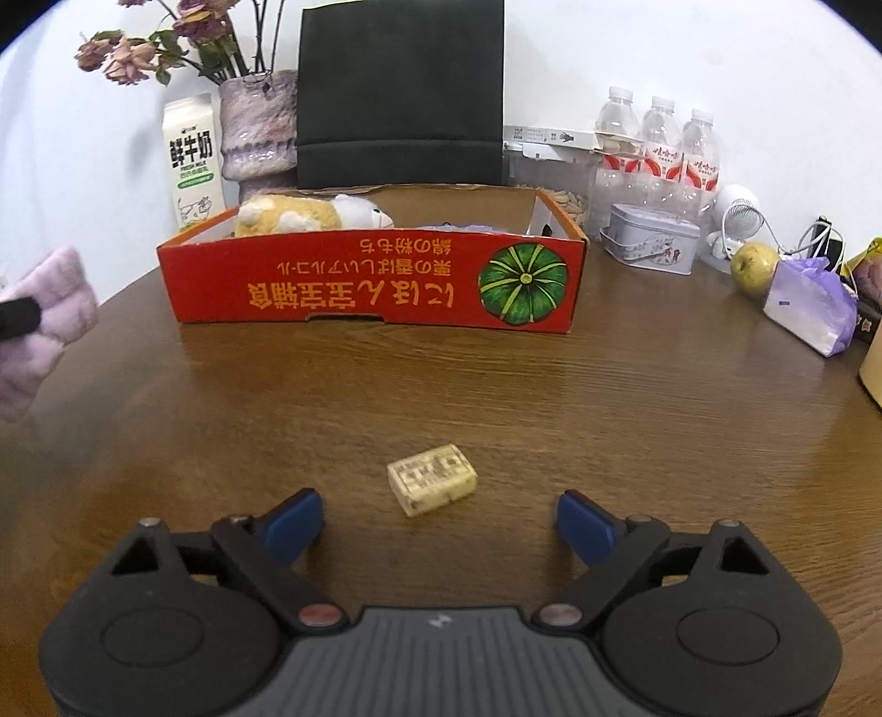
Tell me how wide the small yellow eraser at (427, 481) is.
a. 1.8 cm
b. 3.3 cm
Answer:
b.
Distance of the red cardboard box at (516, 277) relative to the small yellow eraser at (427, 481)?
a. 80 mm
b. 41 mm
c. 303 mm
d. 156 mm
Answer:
d.
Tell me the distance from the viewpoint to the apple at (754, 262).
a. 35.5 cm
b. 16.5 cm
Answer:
a.
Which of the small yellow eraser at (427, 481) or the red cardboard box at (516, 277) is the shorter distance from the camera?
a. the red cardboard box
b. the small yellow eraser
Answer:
b.
